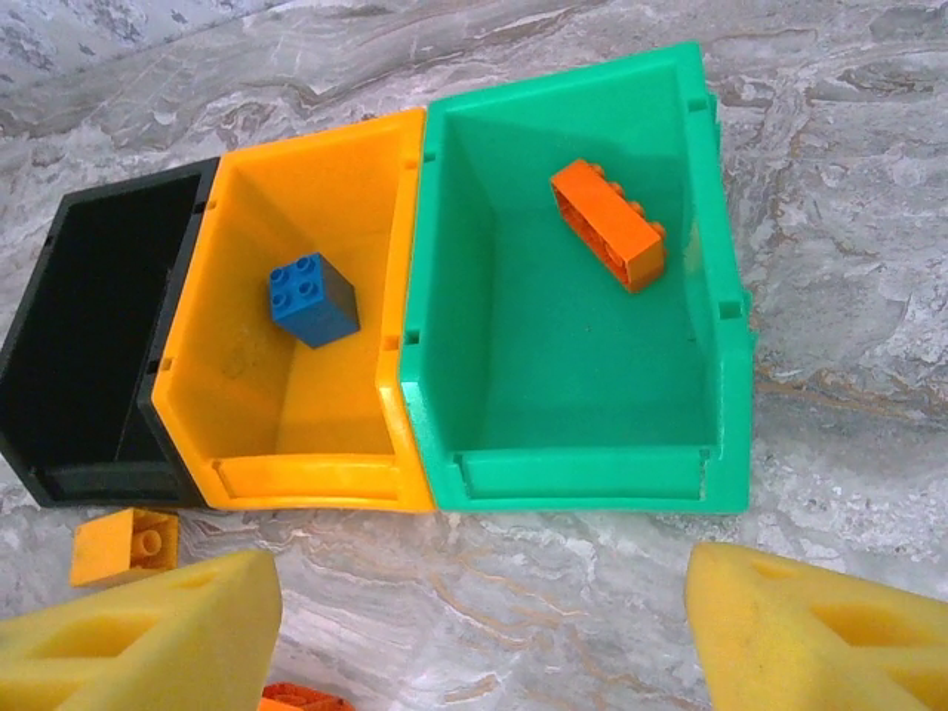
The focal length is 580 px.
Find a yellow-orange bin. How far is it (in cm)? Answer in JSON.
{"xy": [283, 408], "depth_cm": 32.3}
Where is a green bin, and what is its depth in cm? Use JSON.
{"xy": [578, 402], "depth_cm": 27.0}
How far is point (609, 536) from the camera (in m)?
0.246
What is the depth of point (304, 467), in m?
0.256
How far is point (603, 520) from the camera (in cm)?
24.9
